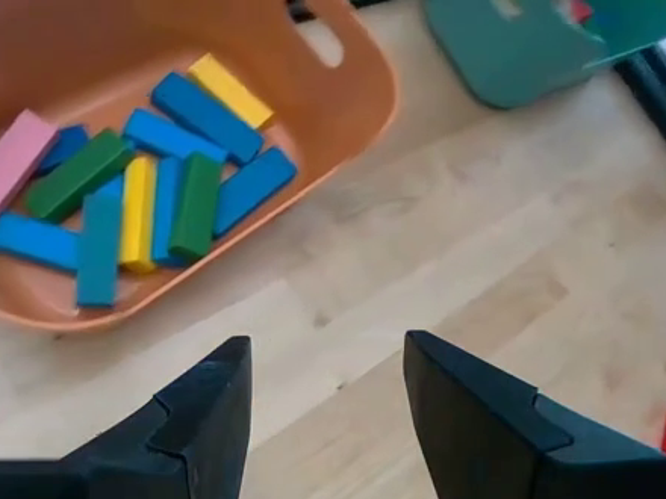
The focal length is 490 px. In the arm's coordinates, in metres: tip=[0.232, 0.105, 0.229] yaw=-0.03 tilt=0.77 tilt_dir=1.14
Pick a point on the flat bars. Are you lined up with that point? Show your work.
Flat bars: at (143, 189)
Going straight down, the gripper lands at: (162, 423)
Error right in the picture ≈ -0.028 m
Error up in the picture ≈ 0.147 m
Picture right, in the arm's axes = (cos(yaw), sin(yaw)) = (cos(-0.03), sin(-0.03)) = (1.000, -0.030)
Picture up, in the arm's axes = (-sin(yaw), cos(yaw)) = (0.030, 1.000)
Move = error right × picture right + error up × picture up = -0.028 × (1.000, -0.030) + 0.147 × (0.030, 1.000) = (-0.024, 0.148) m
New position = tip + move = (0.232, 0.105) + (-0.024, 0.148) = (0.208, 0.253) m
Length of the move = √((-0.024)² + 0.148²) = 0.150 m
Lined up (within 0.02 m)? 0.150 ≥ 0.02, so no
